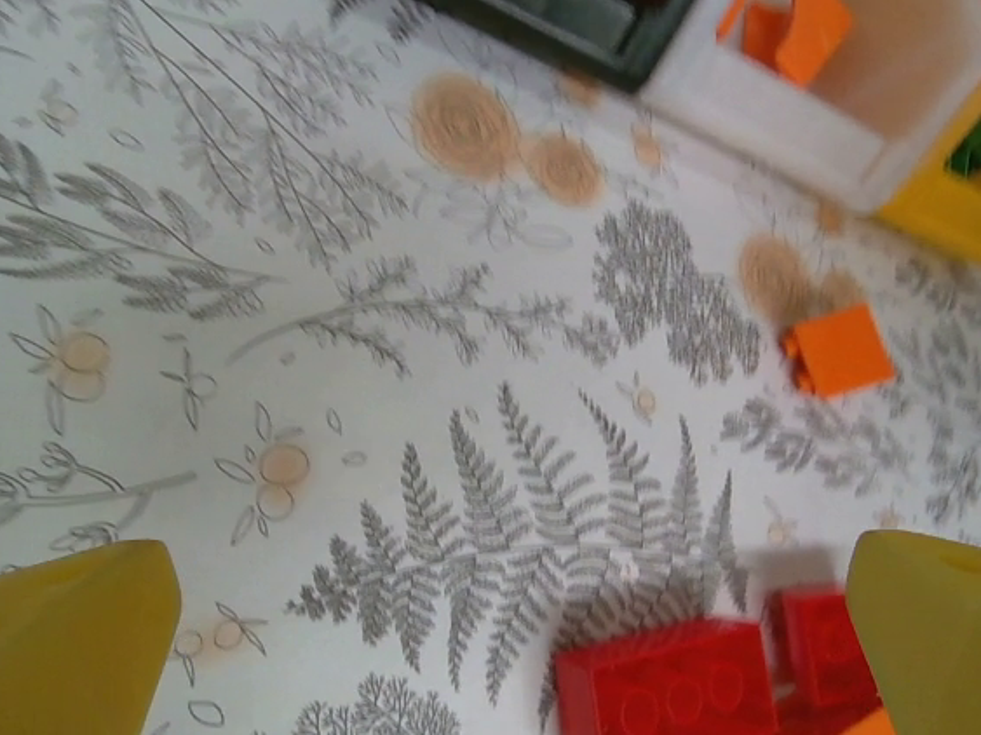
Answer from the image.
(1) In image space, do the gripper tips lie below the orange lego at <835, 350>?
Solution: yes
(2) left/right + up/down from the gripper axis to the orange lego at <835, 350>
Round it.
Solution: 13 centimeters right, 6 centimeters down
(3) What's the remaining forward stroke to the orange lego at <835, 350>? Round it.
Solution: roughly 16 centimeters
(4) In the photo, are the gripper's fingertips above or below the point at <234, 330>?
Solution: below
